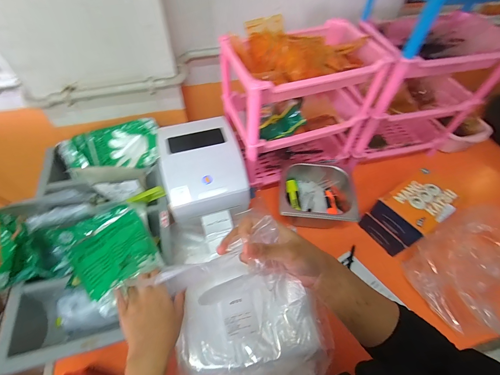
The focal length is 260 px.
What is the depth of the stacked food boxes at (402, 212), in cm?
60.0
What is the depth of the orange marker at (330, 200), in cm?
66.2
